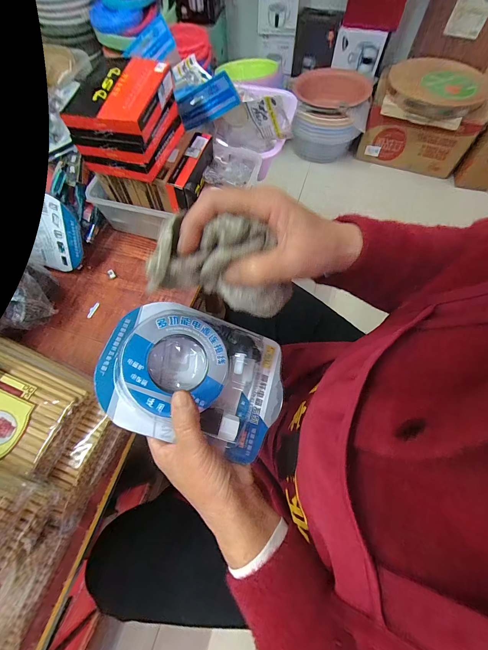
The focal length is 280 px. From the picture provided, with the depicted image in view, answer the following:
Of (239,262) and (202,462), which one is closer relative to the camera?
(239,262)

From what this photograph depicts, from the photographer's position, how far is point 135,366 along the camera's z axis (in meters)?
0.23

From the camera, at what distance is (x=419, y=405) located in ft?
0.56

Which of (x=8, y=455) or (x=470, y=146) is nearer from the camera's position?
(x=8, y=455)

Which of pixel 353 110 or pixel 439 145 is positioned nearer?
pixel 353 110

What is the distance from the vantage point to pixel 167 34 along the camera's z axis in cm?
54.3

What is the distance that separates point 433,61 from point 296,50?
565 mm

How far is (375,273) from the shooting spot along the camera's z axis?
27.4cm

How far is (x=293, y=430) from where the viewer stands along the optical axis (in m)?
0.37

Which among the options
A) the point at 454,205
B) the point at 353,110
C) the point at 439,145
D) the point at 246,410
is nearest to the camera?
the point at 246,410

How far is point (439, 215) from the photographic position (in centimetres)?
142.3

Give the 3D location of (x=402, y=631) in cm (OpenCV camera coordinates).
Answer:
(6.8, 13.2, 11.9)

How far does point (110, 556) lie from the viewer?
380 mm

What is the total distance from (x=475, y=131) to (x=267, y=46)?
37.18 inches

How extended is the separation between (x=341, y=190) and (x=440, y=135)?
42.0 centimetres

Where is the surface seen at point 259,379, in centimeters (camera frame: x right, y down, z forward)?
(1.6, 5.7, 29.4)

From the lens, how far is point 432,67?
3.749ft

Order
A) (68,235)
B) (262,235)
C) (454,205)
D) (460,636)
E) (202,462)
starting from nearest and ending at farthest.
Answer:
(460,636)
(262,235)
(202,462)
(68,235)
(454,205)

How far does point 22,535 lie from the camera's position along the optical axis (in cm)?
25.1

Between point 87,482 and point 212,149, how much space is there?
1.794 feet

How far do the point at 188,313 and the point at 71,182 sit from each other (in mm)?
403

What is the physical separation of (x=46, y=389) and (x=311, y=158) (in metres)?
1.39

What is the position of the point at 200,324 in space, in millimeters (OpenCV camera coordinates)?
(-42, -1, 267)
